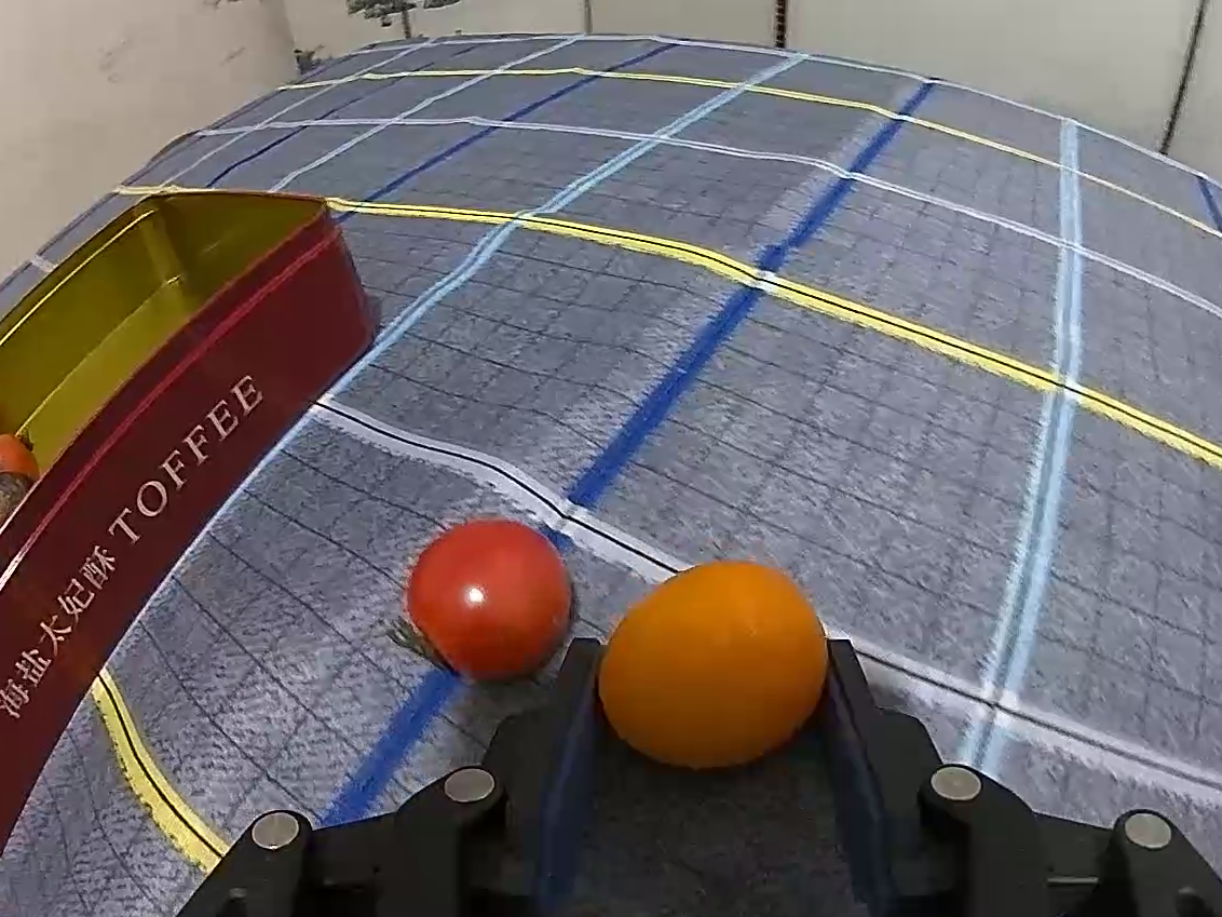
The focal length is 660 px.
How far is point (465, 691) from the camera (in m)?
0.12
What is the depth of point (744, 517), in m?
0.15
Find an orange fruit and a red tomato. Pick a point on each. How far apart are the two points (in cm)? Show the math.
Orange fruit: pixel (715, 669), depth ≈ 9.6 cm
Red tomato: pixel (487, 591), depth ≈ 11.1 cm
Gap in the image plane ≈ 4.1 cm
Depth gap = 11.1 − 9.6 = 1.5 cm
Distance = √(gap in the image plane² + depth gap²) = √(4.1² + 1.5²) = 4.4 cm
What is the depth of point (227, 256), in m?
0.21
